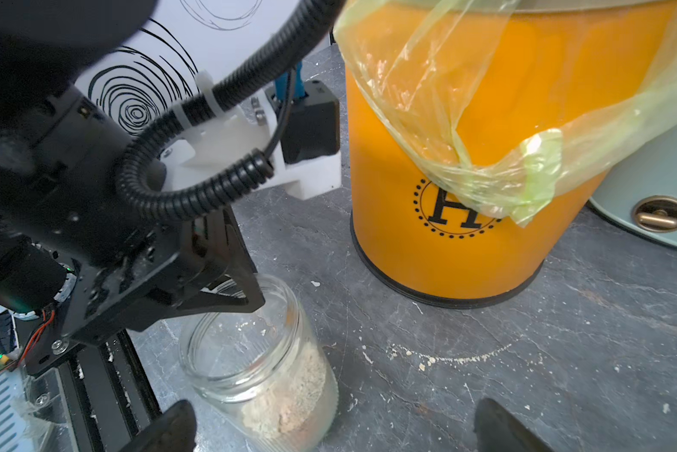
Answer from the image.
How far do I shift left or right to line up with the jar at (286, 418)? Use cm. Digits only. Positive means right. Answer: -3.4
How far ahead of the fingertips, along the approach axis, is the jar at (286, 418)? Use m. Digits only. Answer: 0.059
